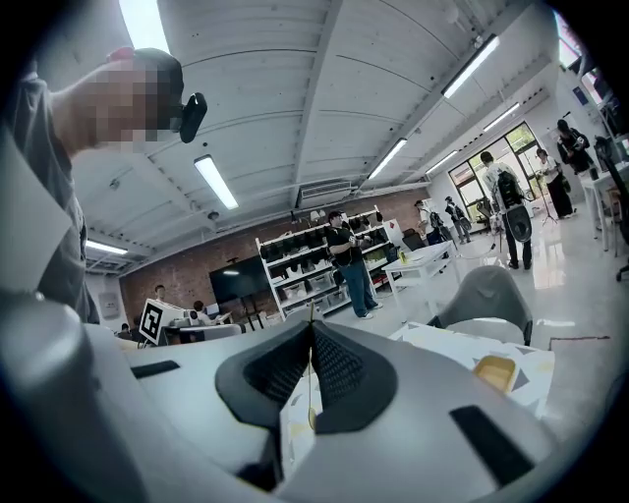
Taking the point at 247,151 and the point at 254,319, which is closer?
the point at 247,151

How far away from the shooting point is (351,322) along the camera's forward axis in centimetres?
231.7

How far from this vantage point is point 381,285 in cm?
349.8

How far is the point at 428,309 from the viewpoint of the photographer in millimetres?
1703

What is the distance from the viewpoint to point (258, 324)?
9.930 ft

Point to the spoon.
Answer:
(312, 418)

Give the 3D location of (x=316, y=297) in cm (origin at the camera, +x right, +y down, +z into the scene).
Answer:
(4.5, 101.0, 300.5)

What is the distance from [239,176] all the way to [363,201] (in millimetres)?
3452

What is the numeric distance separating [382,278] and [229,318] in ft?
12.093

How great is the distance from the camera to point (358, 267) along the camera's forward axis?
7.448 feet

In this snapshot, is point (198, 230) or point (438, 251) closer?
point (438, 251)

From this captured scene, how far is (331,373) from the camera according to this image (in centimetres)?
7.7

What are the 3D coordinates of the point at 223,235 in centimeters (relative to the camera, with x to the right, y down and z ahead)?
(-220.7, -32.7, 326.2)

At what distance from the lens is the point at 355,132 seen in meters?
2.072

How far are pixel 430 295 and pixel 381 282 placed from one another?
2.143 meters

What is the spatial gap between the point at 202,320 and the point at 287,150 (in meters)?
3.183

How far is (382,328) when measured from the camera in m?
1.803

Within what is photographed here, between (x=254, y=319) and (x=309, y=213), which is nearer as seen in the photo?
(x=254, y=319)
